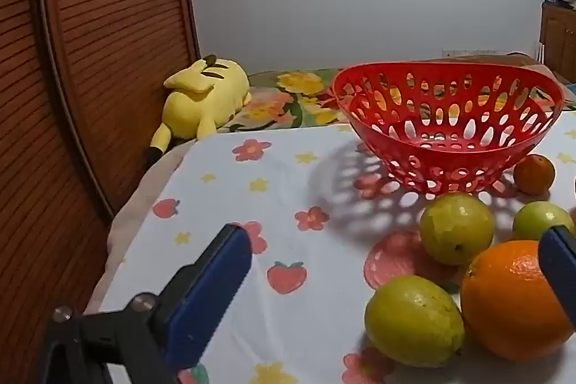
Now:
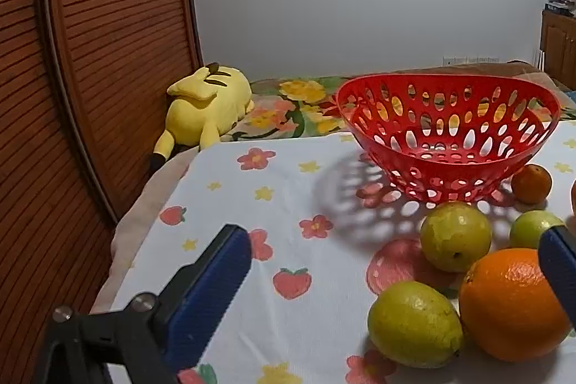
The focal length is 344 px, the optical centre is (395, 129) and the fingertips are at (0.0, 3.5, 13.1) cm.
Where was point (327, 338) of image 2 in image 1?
[323, 335]
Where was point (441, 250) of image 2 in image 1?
[442, 242]
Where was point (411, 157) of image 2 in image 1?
[410, 145]
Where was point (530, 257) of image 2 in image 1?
[534, 250]
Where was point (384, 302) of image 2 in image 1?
[382, 298]
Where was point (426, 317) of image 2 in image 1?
[427, 313]
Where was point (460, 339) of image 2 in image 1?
[461, 336]
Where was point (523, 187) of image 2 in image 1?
[526, 177]
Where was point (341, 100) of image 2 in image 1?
[339, 90]
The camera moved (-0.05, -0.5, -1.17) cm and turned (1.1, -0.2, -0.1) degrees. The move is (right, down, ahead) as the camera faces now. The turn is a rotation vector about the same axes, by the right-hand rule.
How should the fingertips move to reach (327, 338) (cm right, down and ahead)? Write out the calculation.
Same point in image 1: (323, 335)
Lens distortion: too large to triangulate
Depth ≈ 22.2 cm
Right of the camera ≈ -5.2 cm
Down from the camera ≈ 15.9 cm
From the fingertips = (right, down, depth) − fingertips = (-5.2, 15.9, 22.2) − (0.0, 3.5, 13.1) = (-5.2, 12.4, 9.1) cm
Would the fingertips close on that exact spot? no
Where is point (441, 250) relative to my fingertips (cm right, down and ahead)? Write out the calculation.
Same point in image 1: (442, 242)
Lens distortion: small
With the camera's turn undone = (442, 242) rotated by (-1.1, 0.2, 0.1) degrees = (443, 250)
Shift in x = 443 − 441 = 2 px, too small to triangulate
Depth ≈ 25.8 cm
Right of the camera ≈ 3.7 cm
Down from the camera ≈ 9.6 cm
From the fingertips = (right, down, depth) − fingertips = (3.7, 9.6, 25.8) − (0.0, 3.5, 13.1) = (3.7, 6.1, 12.7) cm
Would the fingertips close on that exact spot? no
